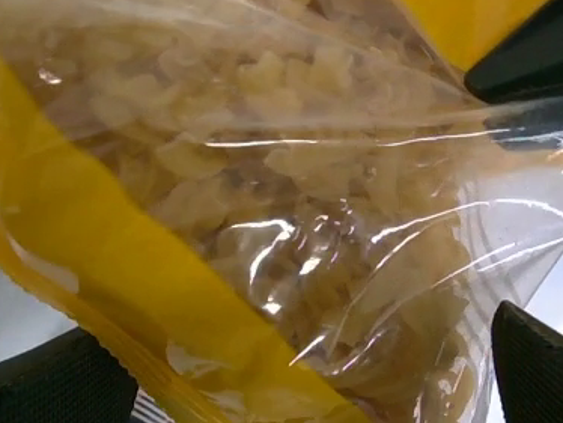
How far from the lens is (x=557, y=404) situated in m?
0.094

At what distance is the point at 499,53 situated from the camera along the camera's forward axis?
140mm

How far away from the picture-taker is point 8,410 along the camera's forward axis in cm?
8.9

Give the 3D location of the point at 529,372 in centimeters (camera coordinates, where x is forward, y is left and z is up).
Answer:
(10.9, -4.8, -3.1)

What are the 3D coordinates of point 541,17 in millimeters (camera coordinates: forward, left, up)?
(137, -62, 46)

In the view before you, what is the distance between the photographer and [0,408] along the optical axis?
87 millimetres

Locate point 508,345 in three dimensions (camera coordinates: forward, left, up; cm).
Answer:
(12.4, -5.0, -2.9)

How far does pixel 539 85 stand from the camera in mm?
127

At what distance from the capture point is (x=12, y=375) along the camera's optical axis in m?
0.098

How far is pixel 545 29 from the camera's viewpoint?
135 millimetres

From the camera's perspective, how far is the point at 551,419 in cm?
9.6

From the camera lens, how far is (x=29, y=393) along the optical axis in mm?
94
